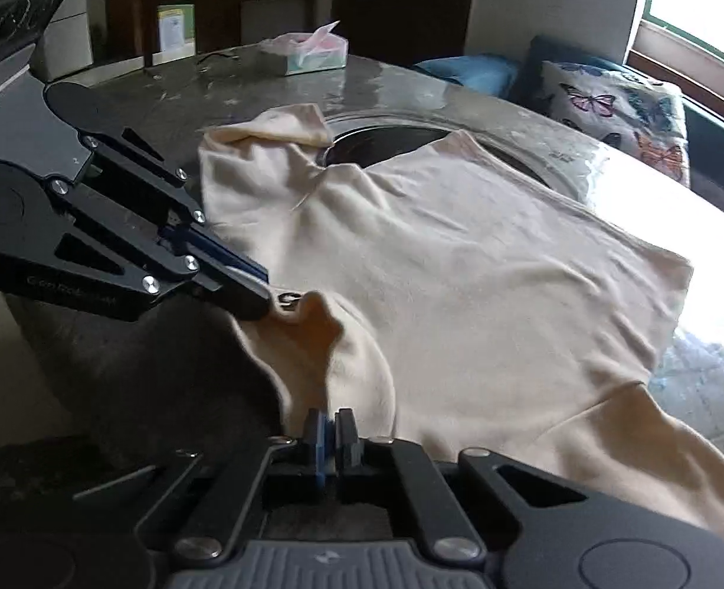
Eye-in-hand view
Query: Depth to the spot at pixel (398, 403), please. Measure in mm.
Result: It's about 177 mm away.
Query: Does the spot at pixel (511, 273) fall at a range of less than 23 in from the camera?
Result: yes
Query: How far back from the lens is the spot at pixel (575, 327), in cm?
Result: 25.3 cm, roughly.
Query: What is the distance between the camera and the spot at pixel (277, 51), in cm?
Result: I'd estimate 58.5 cm.
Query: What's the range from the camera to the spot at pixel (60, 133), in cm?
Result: Its depth is about 14.7 cm.
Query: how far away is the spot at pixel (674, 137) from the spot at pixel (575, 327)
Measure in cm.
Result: I get 160.0 cm.
